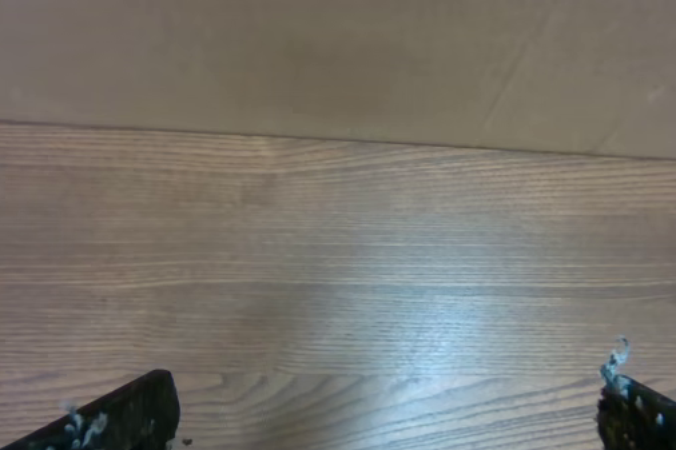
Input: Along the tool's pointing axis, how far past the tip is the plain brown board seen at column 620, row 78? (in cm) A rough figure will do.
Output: Something like 35 cm.
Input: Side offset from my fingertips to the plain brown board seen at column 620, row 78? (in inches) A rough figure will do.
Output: 8 in right or so.
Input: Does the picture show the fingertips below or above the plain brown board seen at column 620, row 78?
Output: The fingertips appear below the plain brown board seen at column 620, row 78 in the picture.
